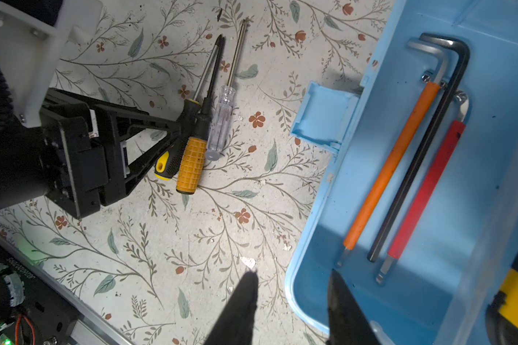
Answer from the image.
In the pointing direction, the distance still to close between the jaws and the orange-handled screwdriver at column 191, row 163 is six inches.
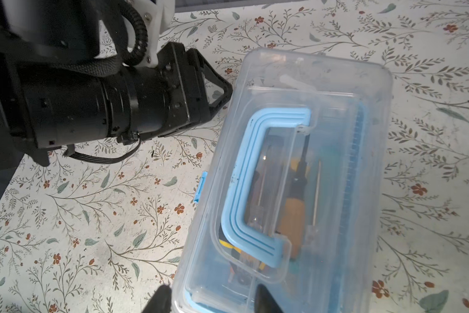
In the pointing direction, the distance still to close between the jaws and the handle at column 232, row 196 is four inches.
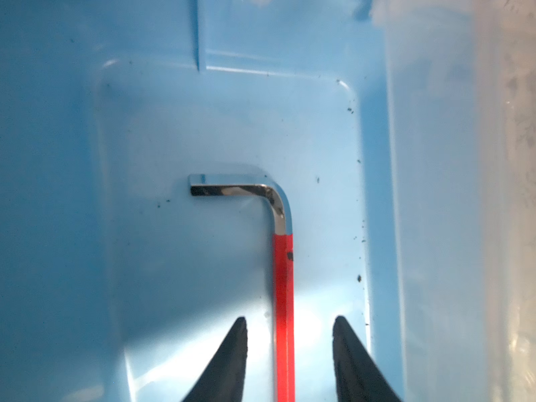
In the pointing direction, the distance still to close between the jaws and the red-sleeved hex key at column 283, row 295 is one inch.
